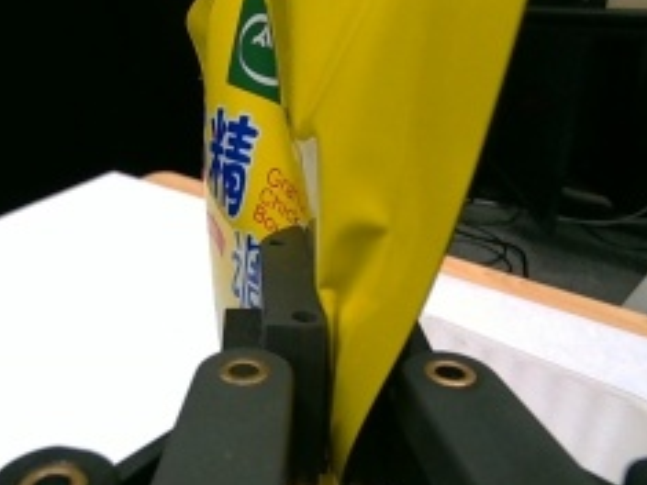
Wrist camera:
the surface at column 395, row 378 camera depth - 76mm
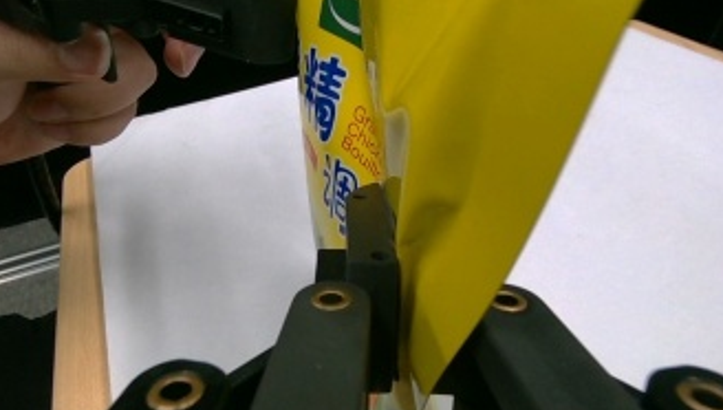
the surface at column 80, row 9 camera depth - 142mm
